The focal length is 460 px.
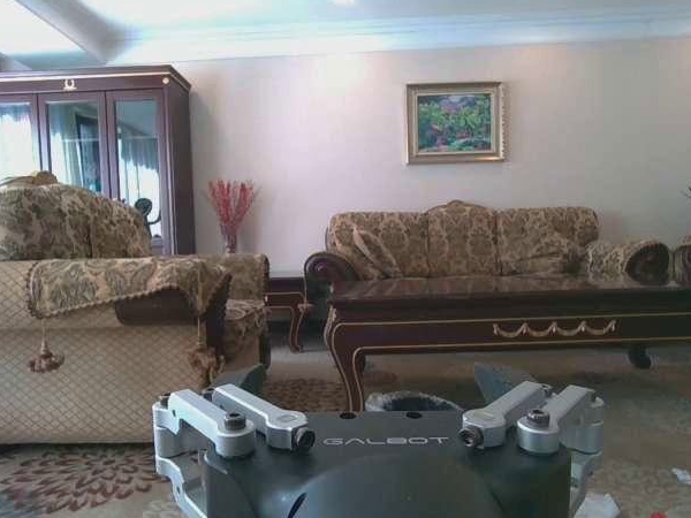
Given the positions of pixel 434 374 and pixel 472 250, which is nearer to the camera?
pixel 434 374

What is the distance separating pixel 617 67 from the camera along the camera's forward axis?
3665 mm

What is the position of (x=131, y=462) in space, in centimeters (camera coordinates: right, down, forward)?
(-70.4, 67.0, 147.2)

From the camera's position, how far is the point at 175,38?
148.74 inches

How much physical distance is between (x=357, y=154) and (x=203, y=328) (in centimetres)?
254.7

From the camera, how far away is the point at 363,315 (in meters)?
1.688

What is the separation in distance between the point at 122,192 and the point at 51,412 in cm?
226.8

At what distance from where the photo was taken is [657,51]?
11.984 feet

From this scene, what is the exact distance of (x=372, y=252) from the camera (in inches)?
116.68

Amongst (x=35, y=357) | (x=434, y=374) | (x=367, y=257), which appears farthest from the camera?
(x=367, y=257)

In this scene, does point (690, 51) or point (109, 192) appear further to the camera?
point (690, 51)

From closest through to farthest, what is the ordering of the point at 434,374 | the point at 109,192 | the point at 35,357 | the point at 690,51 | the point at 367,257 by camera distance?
1. the point at 35,357
2. the point at 434,374
3. the point at 367,257
4. the point at 109,192
5. the point at 690,51

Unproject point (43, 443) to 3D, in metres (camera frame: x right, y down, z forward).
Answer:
(-1.093, 0.669, 1.616)

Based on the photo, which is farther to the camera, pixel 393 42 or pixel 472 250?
pixel 393 42

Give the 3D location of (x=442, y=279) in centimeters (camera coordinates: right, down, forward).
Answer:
(50.1, 10.5, 233.7)

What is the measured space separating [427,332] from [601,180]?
283.0cm

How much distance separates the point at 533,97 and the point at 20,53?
13.565 ft

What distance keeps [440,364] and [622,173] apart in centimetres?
241.6

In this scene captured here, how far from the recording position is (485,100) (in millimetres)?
3684

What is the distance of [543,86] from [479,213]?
121.9 cm

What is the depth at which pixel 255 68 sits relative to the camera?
376.6 centimetres

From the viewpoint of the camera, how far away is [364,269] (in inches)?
116.72

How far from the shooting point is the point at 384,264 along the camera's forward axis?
297.7cm
